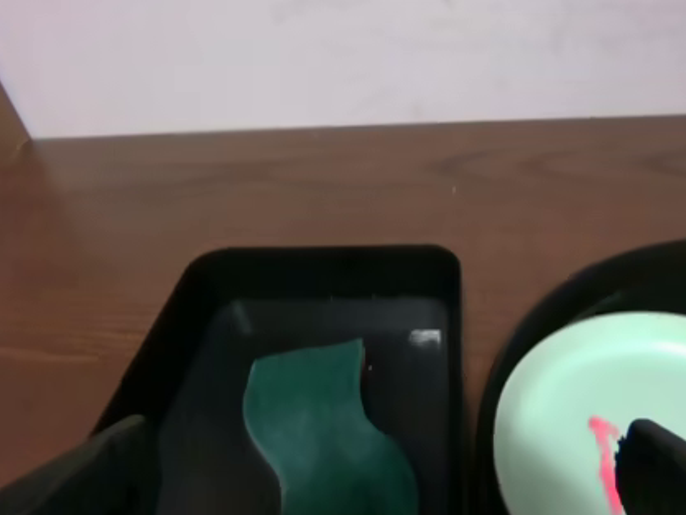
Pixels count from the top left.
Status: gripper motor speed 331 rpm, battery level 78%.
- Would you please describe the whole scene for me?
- A brown wooden surface holds a black tray with a dark green curvy item inside it. To the right is a round black container holding a pale green, plate-like item with a pink mark. A pale wall or panel is behind them, and dark gripper fingers show at the lower edges.
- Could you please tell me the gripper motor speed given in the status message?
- 331 rpm
- Estimate the distance that separates the green sponge at (328, 445) and the spot at (678, 456). Report lengths in meters. Format: JSON
- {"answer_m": 0.208}
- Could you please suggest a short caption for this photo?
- Containers on a wooden surface
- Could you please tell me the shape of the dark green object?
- It has a wavy, curved shape, a bit like an S.
- Estimate how far from the lens the spot at (644, 473) is. Report lengths in meters. Format: JSON
- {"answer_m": 0.082}
- What's the camera depth reading for the green sponge at (328, 445)? Report lengths in meters. Format: JSON
- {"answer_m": 0.264}
